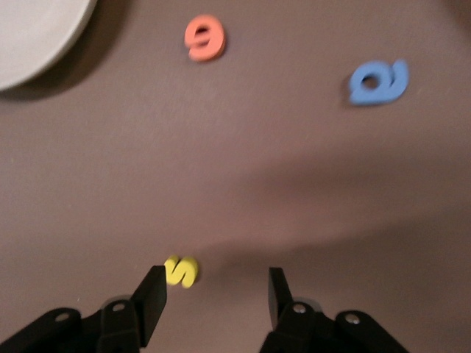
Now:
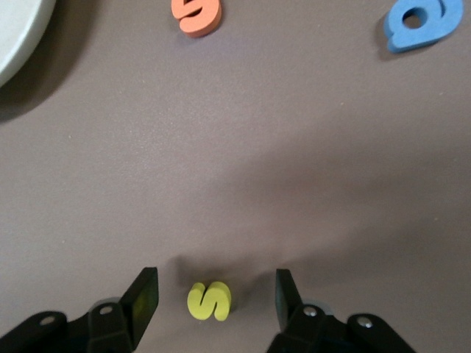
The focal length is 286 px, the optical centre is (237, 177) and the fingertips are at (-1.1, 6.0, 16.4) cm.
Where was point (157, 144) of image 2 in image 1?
[157, 141]
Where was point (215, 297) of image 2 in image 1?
[185, 268]
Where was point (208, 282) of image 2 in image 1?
[182, 255]
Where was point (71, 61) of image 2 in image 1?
[96, 60]
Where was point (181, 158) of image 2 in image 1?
[175, 157]
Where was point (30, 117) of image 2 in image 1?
[55, 101]
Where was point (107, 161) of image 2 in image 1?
[115, 147]
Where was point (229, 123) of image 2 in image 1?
[218, 135]
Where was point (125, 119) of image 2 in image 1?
[134, 116]
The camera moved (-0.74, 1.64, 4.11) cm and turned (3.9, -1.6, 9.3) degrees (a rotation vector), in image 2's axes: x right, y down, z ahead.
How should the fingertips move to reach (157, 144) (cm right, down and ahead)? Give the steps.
In image 1: (157, 141)
Lens distortion: small
Corrected for the turn = (157, 141) rotated by (-3.9, 1.6, -9.3) degrees = (163, 173)
Disparity in y = 173 - 144 = 29 px
Pixels from centre = 173 - 177 = -4 px
Depth = (focal length × move down - pixels from centre × move ahead) / disparity = (286 × 1.64 - (-4) × 4.11) / 29 = (469.04 - (-16.44)) / 29 = 485.48 / 29 = 16.7 cm
Right of the camera = (x - centre x) × depth / focal length = (157 - 237) × 16.7 / 286 = -4.7 cm
Down from the camera = (y - centre y) × depth / focal length = (144 - 177) × 16.7 / 286 = -1.9 cm
Offset = (right, down, depth) - fingertips = (-4.7, -1.9, 16.7) - (-1.1, 6.0, 16.4) = (-3.6, -7.9, 0.3) cm
If I closed now, would that point be between the fingertips? no
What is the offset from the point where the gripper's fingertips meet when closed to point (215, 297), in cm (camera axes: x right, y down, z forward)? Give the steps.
In image 1: (185, 268)
Lens distortion: small
Corrected for the turn = (185, 268) rotated by (-3.9, 1.6, -9.3) degrees = (209, 296)
Disparity in x = 209 - 215 = -6 px, too small to triangulate
Depth by eye ≈ 15.9 cm
Right of the camera = (x - centre x) × depth / focal length = (215 - 237) × 15.9 / 286 = -1.2 cm
Down from the camera = (y - centre y) × depth / focal length = (297 - 177) × 15.9 / 286 = 6.7 cm
Offset = (right, down, depth) - fingertips = (-1.2, 6.7, 15.9) - (-1.1, 6.0, 16.4) = (-0.1, 0.7, -0.5) cm
If I closed now, would that point be between the fingertips? yes
